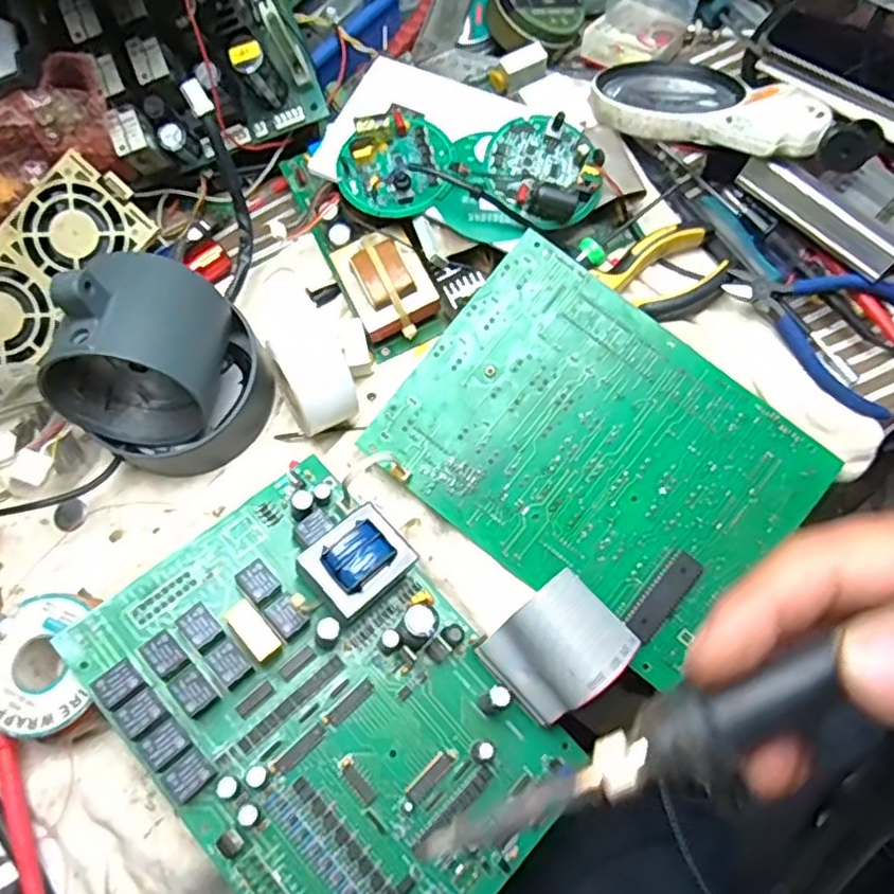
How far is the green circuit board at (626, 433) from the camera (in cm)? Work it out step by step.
Edge pixels: (450, 322), (756, 563)
True size ≈ 21.4 cm
Apparent size = √((756 - 450)² + (563 - 322)²) = 390 px
Focal length ≈ 680 px
Distance = focal length · true size / apparent size = 680 · 21.4 / 390 = 37.3 cm
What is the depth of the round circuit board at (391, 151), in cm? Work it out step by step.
Edge pixels: (336, 162), (451, 162)
True size ≈ 6.9 cm
Apparent size = 451 - 336 = 115 px
Distance = focal length · true size / apparent size = 680 · 6.9 / 115 = 40.8 cm
